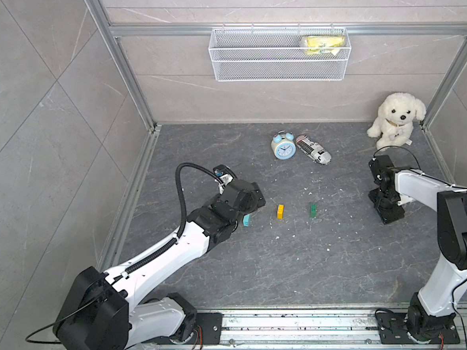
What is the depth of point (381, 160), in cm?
82.8
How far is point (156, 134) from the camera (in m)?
1.220
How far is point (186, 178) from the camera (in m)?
1.058
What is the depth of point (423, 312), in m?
0.650
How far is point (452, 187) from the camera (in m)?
0.568
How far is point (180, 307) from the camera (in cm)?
64.6
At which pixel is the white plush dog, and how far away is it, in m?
(393, 125), 1.063 m
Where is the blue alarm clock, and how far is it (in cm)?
(283, 146), 106.8 cm
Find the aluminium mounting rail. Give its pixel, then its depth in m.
(352, 331), 0.760 m
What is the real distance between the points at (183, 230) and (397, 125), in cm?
84.9
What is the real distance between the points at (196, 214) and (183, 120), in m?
0.751
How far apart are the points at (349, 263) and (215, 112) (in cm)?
77.8
